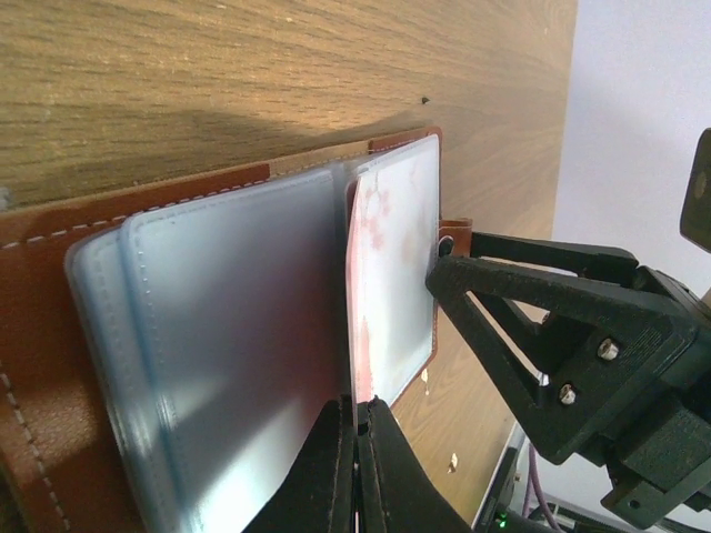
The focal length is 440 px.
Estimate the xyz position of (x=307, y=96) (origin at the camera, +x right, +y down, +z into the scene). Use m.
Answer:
(-0.012, -0.043, 0.107)

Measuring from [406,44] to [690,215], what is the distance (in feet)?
0.425

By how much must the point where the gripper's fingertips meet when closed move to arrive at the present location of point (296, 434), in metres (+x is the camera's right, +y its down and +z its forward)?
(-0.016, 0.008, 0.016)

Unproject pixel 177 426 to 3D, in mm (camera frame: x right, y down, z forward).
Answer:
(-32, 28, 78)

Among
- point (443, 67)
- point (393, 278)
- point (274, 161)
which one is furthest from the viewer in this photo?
point (443, 67)

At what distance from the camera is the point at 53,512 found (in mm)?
68

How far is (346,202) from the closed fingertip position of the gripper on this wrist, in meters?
0.054

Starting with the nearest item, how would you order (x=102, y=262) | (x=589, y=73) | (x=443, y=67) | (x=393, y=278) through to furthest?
(x=102, y=262)
(x=393, y=278)
(x=443, y=67)
(x=589, y=73)

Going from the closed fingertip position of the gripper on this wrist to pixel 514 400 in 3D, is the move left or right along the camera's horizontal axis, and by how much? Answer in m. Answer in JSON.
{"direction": "right", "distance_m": 0.056}

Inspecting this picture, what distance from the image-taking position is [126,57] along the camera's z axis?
0.226 feet

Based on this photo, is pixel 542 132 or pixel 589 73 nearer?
pixel 542 132

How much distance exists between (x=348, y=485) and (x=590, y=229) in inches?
22.17

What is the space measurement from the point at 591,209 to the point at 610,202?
2.1 centimetres

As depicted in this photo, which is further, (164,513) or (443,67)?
(443,67)

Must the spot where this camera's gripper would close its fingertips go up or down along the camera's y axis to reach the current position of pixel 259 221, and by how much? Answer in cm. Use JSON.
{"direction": "up", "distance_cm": 4.4}

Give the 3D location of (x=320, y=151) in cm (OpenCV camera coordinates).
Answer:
(-0.9, -3.2, 11.5)

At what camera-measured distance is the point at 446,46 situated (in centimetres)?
17.4

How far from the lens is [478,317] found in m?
0.158

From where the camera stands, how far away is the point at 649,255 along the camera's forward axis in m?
0.515

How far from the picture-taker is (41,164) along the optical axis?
6.1cm

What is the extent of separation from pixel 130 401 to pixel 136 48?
0.188 ft

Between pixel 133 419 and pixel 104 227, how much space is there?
0.104 ft

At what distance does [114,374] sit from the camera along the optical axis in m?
0.068

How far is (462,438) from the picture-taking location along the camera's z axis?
0.966ft

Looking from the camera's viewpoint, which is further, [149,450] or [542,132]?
[542,132]

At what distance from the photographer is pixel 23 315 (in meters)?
0.060

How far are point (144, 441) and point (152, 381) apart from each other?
0.42 inches
